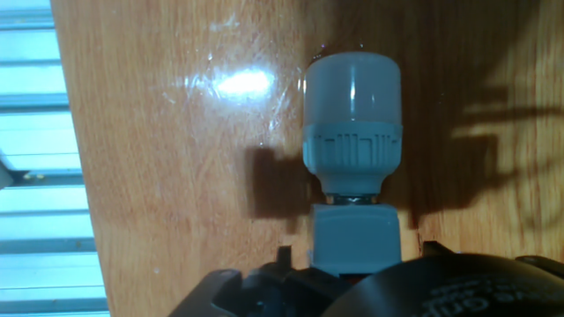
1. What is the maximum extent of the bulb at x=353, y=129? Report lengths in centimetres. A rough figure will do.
7cm
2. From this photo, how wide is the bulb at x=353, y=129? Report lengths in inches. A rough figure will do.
2in
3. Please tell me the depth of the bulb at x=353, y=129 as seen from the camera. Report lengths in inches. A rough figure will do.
7in
